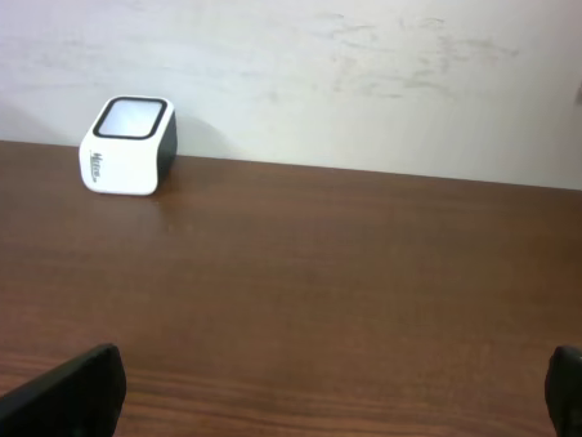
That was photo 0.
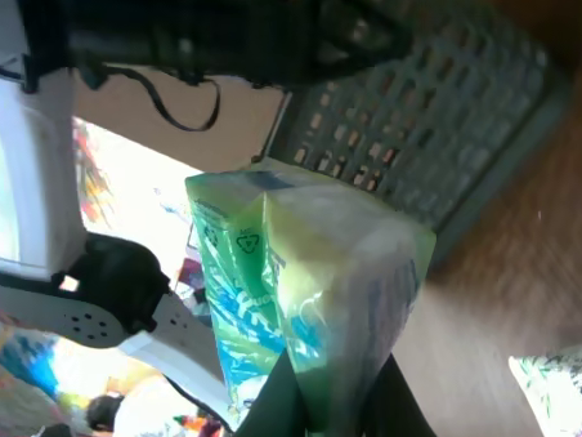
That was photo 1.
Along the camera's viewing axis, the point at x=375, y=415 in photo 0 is 27 cm out.
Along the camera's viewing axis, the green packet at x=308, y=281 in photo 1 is 8 cm out.
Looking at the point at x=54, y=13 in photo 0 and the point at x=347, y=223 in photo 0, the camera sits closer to the point at x=347, y=223 in photo 0.
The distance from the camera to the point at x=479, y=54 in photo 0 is 52 cm.
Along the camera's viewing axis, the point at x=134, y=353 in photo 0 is 31 cm out.
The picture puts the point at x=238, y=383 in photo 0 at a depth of 29 cm.
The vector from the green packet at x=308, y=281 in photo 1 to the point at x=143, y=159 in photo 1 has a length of 295 cm.
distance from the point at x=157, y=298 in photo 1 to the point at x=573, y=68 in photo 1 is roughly 50 cm
